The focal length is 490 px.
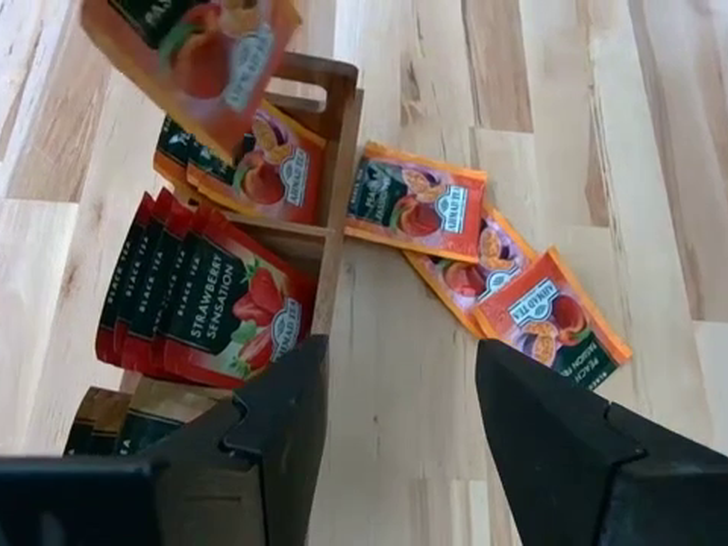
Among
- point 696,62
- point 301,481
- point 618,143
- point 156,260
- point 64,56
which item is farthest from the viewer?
point 696,62

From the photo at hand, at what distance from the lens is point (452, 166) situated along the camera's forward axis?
302mm

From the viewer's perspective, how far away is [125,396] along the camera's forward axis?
173 mm

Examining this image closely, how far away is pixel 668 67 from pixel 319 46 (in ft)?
0.83

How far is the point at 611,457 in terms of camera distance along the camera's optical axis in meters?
0.06

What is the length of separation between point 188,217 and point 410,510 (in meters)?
0.17

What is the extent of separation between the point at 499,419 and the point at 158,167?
173 millimetres

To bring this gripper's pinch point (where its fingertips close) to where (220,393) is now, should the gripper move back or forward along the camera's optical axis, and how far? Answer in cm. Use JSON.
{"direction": "forward", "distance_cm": 8.7}

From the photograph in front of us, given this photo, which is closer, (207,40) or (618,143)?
(207,40)

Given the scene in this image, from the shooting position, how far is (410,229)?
0.895 feet

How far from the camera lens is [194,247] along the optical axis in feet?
0.64

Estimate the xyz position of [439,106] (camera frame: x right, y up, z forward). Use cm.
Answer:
(4.8, 10.7, 31.6)

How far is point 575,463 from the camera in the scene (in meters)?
0.07

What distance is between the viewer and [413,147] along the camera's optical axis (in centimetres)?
30.3

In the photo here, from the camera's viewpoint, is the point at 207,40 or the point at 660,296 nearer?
the point at 207,40

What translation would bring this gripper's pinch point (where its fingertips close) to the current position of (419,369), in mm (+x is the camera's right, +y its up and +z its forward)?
(18, -31, 149)

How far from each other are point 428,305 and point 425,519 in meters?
0.11

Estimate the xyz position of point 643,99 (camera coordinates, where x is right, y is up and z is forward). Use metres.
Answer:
(0.197, 0.122, 0.341)

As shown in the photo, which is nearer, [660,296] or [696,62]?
[660,296]

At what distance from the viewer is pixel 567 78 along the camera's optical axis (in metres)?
0.34

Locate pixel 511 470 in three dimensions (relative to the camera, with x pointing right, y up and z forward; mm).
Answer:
(27, -36, 87)

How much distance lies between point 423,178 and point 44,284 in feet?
0.69

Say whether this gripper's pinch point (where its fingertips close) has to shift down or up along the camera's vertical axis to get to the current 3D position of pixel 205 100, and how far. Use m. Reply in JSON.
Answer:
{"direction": "up", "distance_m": 0.076}

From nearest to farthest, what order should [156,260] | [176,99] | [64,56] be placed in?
1. [176,99]
2. [156,260]
3. [64,56]

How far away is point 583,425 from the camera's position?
6.7 centimetres

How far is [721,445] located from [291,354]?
283 mm

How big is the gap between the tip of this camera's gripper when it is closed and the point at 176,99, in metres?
0.11
